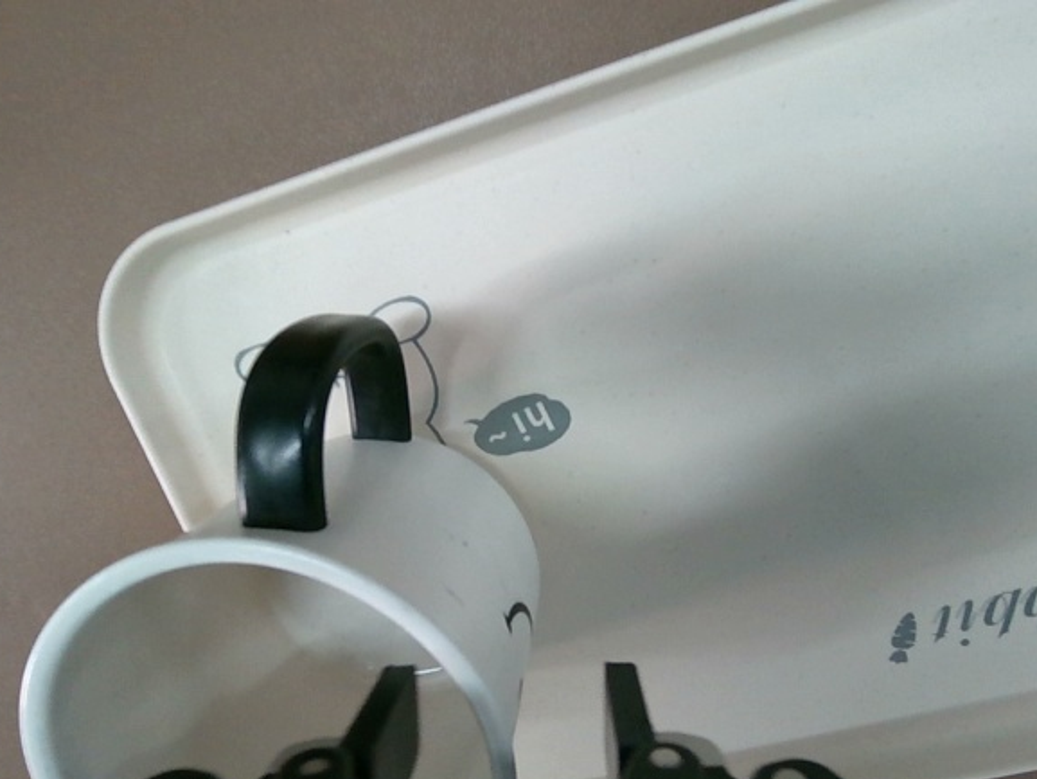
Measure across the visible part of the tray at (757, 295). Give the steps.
Actual size ≈ 19.6 cm
Opposite edges: (592, 73), (711, 738)
Size in the image = √((711 − 592)² + (738 − 73)²) = 676 px
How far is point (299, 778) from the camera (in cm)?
11.2
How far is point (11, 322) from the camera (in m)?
0.20
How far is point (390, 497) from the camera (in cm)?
15.0
